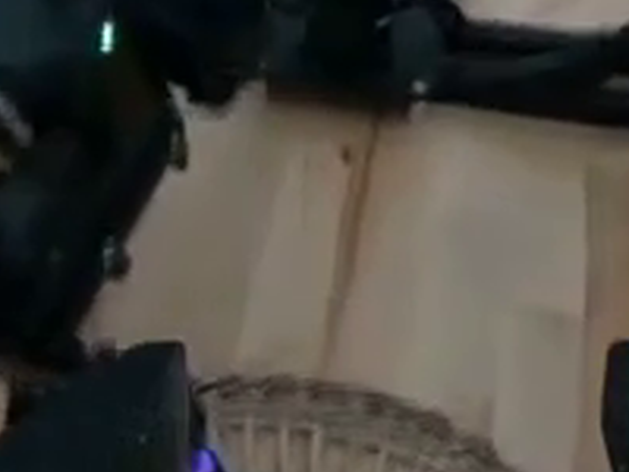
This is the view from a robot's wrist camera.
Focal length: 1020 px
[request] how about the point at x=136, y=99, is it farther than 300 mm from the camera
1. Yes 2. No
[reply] 1.
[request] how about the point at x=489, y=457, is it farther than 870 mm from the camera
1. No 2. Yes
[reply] 1.
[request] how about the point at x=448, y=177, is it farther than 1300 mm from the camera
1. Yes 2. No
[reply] 2.
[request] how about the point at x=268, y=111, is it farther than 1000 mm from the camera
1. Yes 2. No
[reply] 2.
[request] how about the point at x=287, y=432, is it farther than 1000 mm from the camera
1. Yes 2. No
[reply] 2.
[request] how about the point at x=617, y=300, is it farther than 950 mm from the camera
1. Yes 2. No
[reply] 2.
